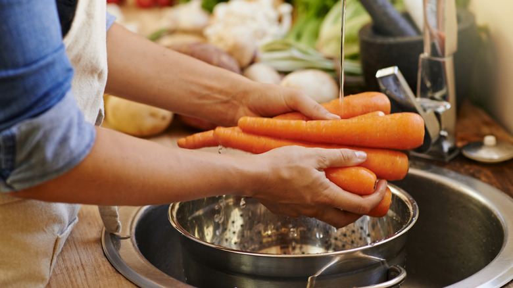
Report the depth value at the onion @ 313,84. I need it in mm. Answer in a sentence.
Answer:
The estimated depth of the onion @ 313,84 from the camera is 1078 mm.
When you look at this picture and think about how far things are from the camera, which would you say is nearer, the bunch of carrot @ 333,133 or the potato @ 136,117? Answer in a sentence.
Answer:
In the comparison between the bunch of carrot @ 333,133 and the potato @ 136,117, the closer to the camera is the bunch of carrot.
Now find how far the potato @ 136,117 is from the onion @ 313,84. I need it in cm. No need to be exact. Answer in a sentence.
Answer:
The direct distance between the onion @ 313,84 and the potato @ 136,117 works out to 25 cm.
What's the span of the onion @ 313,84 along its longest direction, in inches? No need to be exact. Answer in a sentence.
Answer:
The object referred to as the onion @ 313,84 is roughly 3 in long.
